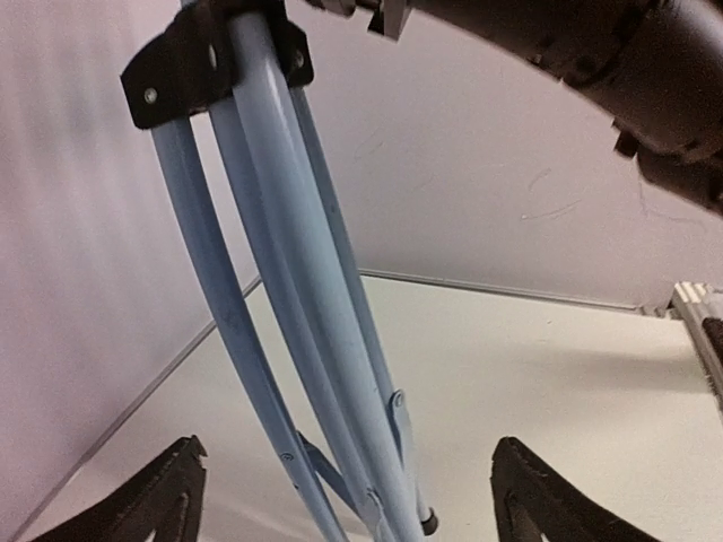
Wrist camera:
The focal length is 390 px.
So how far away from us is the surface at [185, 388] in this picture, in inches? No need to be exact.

Depth: 17 inches.

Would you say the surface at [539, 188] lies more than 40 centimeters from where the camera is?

Yes

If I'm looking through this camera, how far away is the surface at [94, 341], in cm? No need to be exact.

Roughly 37 centimeters from the viewpoint.

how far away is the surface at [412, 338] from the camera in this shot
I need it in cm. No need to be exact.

Looks like 50 centimeters.

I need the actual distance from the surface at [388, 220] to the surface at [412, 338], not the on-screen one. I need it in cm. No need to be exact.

Somewhere around 22 centimeters.

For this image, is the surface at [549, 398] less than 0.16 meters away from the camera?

No

